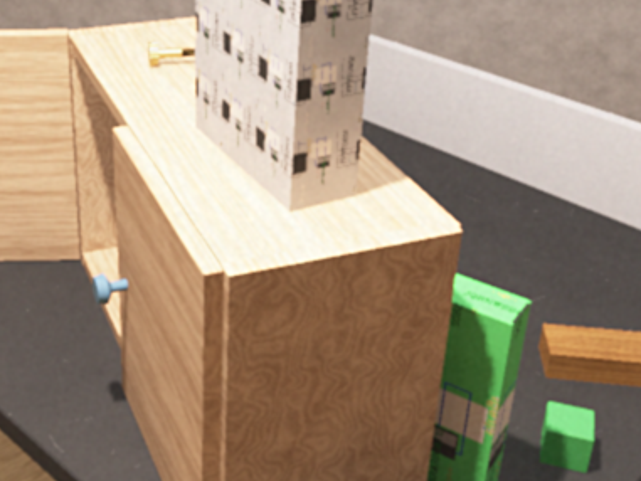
How far off is the block seen at [618, 357] from whoever took this picture in millimetres? No need to be exact. Digits only. 1047
Estimate, in the real 3D scene, the distance from the block seen at [618, 357] to the spot at pixel [387, 443]. Give it in millimetres. No need to be exact. Digits only. 337
Looking at this photo, what's the depth of the box seen at [283, 36] in millimetres? No need to be exact. Digits only. 687
